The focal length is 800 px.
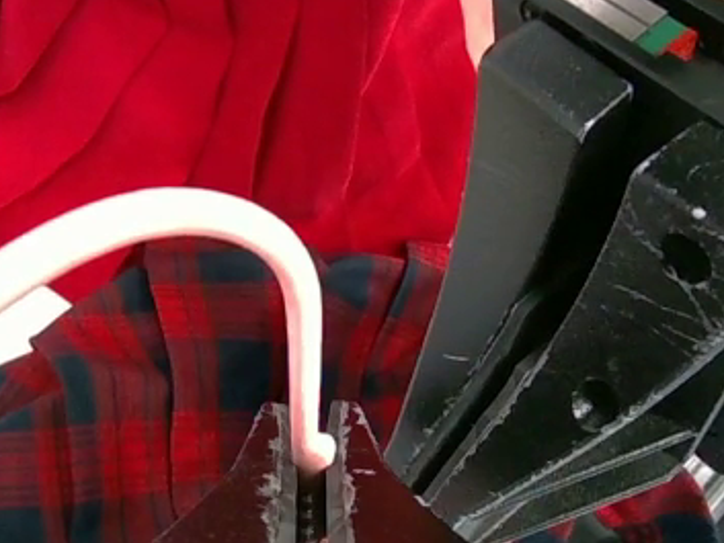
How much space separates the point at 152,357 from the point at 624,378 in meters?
0.400

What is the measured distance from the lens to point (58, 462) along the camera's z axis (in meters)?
0.456

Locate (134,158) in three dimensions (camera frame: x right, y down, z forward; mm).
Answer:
(-146, -72, 512)

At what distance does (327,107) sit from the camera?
0.442 meters

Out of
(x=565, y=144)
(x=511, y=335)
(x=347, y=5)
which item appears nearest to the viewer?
(x=565, y=144)

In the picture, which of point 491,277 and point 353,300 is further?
point 353,300

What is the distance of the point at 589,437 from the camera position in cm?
13.5

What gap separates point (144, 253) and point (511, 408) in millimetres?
403

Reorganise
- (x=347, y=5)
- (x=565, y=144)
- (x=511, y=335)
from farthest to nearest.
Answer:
(x=347, y=5), (x=511, y=335), (x=565, y=144)

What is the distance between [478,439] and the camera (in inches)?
6.00

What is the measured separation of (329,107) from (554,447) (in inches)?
12.89

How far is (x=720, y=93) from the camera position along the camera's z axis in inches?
4.38

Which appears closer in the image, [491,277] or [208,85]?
[491,277]

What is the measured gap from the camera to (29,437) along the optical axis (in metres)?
0.456

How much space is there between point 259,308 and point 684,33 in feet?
1.325

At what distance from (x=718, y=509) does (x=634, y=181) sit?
0.525 m

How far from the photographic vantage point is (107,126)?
51.0cm

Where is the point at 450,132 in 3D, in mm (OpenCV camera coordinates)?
(59, -94, 553)

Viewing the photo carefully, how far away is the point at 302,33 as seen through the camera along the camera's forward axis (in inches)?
16.67

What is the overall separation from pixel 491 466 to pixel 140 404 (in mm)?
363

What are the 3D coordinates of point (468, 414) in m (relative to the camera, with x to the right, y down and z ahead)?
(0.020, 0.028, 0.153)

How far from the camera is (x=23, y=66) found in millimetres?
517

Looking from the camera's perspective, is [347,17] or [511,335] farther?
[347,17]
